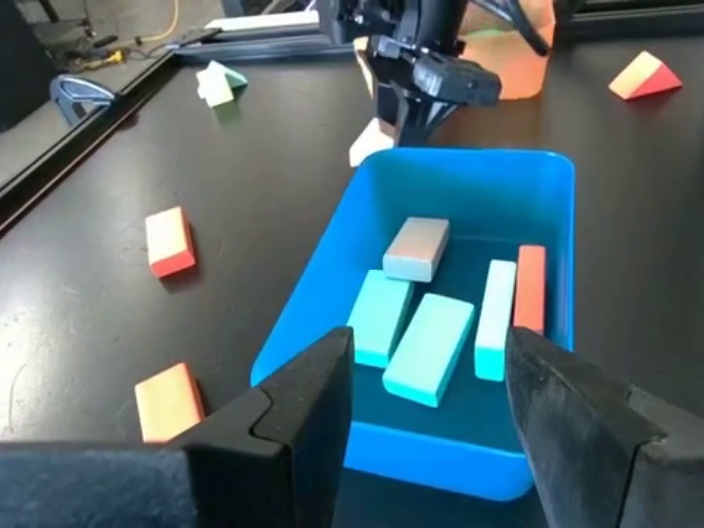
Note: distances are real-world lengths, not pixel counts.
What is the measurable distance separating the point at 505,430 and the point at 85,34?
14.494 ft

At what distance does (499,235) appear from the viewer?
0.308m

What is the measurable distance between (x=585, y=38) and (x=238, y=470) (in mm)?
609

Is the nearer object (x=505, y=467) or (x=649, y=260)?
(x=505, y=467)

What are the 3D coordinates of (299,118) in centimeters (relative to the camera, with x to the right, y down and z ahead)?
(-5.3, -15.2, 50.3)

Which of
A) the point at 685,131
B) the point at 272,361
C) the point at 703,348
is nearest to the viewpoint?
the point at 272,361

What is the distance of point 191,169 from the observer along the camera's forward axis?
1.537 ft

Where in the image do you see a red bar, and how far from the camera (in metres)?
[531, 286], 0.246 metres

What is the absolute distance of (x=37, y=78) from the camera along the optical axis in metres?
3.161

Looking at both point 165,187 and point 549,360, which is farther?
point 165,187

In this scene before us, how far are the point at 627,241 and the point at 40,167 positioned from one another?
53.8 centimetres

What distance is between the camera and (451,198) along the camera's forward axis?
0.304 metres

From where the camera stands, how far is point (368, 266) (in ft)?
0.993

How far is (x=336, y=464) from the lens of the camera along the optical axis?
3.36 inches

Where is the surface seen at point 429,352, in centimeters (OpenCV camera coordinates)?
(4.0, 4.6, 24.4)

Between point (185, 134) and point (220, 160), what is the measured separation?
0.084 metres

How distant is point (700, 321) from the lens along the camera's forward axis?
0.242 meters

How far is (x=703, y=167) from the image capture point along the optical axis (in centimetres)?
32.9
